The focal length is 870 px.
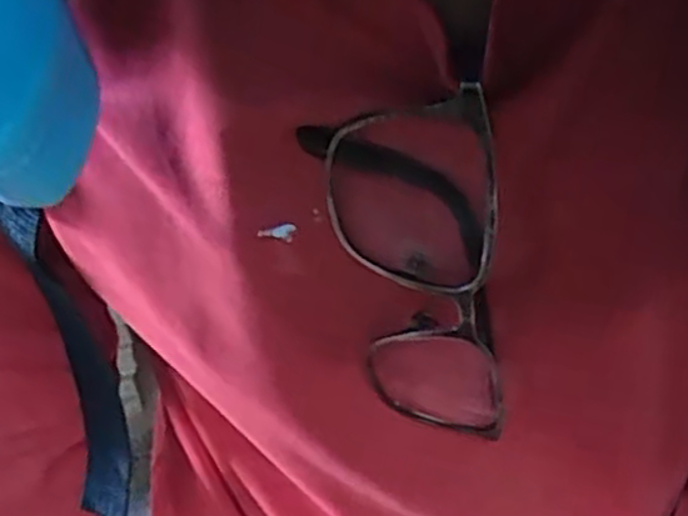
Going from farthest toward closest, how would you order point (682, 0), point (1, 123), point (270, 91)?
point (270, 91)
point (682, 0)
point (1, 123)

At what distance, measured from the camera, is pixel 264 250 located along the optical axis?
0.773 feet

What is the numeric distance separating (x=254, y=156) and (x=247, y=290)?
46mm

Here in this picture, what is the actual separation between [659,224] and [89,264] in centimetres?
16.6

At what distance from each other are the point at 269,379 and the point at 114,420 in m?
0.106

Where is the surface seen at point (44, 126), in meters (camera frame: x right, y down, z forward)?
(-0.056, -0.025, 0.173)

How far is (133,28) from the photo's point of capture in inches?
8.19

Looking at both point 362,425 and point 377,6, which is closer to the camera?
point 377,6

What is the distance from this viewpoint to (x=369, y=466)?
0.295 meters

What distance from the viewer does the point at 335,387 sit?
272 millimetres

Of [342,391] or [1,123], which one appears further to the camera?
[342,391]

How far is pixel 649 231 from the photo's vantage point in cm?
22.7

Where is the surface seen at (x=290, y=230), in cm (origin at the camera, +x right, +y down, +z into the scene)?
(-1.4, -0.7, 23.2)

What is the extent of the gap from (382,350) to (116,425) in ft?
0.451

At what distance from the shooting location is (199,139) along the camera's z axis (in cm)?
21.7

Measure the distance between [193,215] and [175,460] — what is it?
227 millimetres

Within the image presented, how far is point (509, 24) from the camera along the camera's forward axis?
18.7cm

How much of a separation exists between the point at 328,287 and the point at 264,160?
0.046 m

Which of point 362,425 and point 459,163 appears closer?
point 459,163

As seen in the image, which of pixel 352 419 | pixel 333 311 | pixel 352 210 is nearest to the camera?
pixel 352 210

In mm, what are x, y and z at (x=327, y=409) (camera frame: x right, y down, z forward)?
(-5, 48, 278)

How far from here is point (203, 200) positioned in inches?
8.92

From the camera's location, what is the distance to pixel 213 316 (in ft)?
0.845
